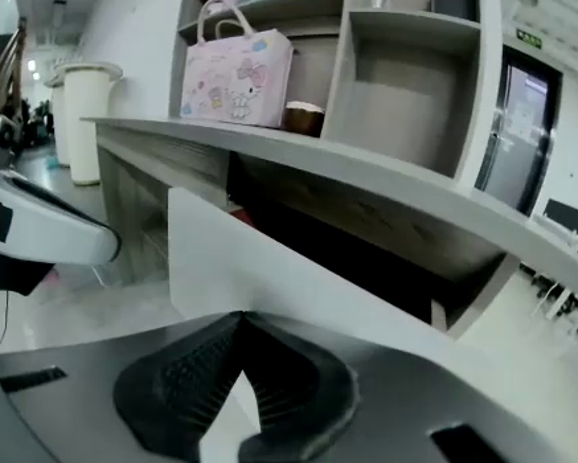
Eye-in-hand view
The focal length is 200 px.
camera range to the point at [81, 339]: 17 inches.
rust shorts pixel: Not visible.
pixel of the pink bag: [233, 74]
